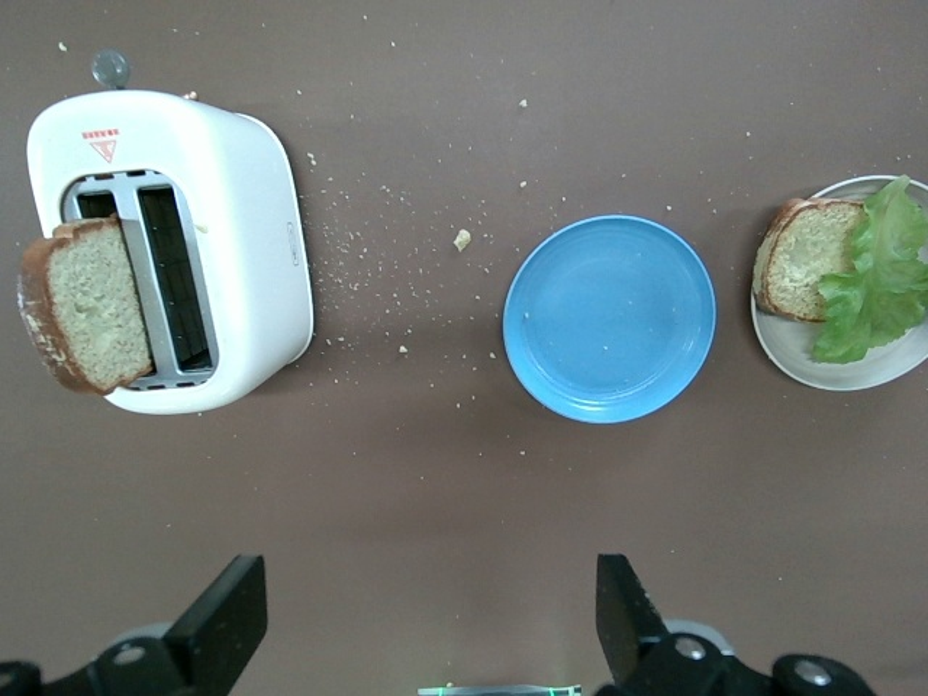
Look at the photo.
If the blue plate at pixel <611, 305> were dragged vertically to the bottom of the photo, would the bottom-right quarter contain it? -> yes
Which side should I shove the blue plate at pixel <611, 305> from, right or left, so it slides out of the frame across the closer side edge? -> left
Would the toaster get closer to the centre if the camera's view shifted left? -> yes
If the toaster switched sides relative to the gripper, would it end up on the camera's right? -> yes
